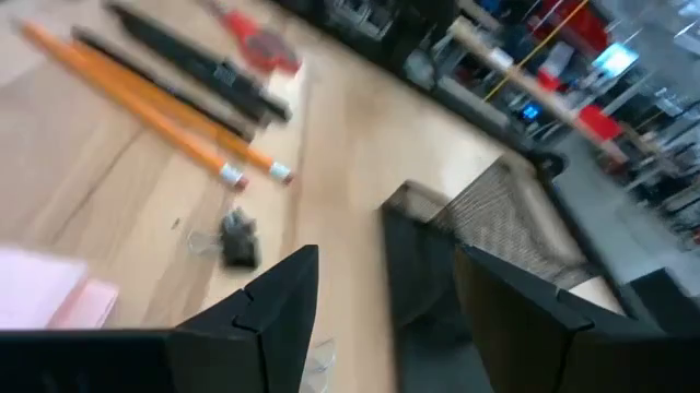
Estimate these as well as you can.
does the gripper need to shift left to line up with the organizer at (x=480, y=228)
(Y/N) -> N
What's the remaining forward stroke to the clip at (x=237, y=242)? -> 0.089 meters
How far to go forward till I'm level with the organizer at (x=480, y=228)? -> 0.188 meters
Horizontal alignment with the clip at (x=237, y=242) requires moving which way, left or right? -> left
